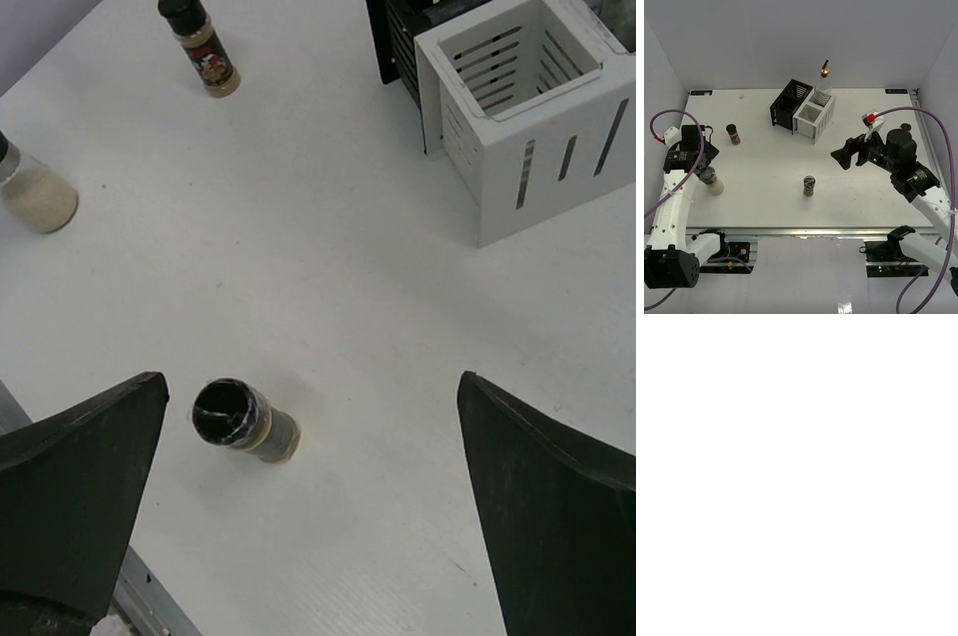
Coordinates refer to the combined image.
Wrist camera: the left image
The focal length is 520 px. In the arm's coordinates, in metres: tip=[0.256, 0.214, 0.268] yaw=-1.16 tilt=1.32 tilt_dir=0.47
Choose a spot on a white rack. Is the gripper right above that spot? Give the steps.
White rack: pixel (571, 126)
Spot straight below the gripper: (406, 490)
Gap right in the image ≈ 0.127 m
Gap up in the image ≈ 0.204 m
Image right, in the arm's axes = (cos(yaw), sin(yaw)) = (cos(-1.16), sin(-1.16)) = (0.399, -0.917)
Image up, in the arm's axes = (-sin(yaw), cos(yaw)) = (0.917, 0.399)
Move = gap right × image right + gap up × image up = 0.127 × (0.399, -0.917) + 0.204 × (0.917, 0.399) = (0.238, -0.035) m
Goal = tip + move = (0.256, 0.214) + (0.238, -0.035) = (0.494, 0.179) m
Distance to move = √(0.238² + (-0.035)²) = 0.241 m
Lined up (within 0.02 m)? 0.241 ≥ 0.02, so no
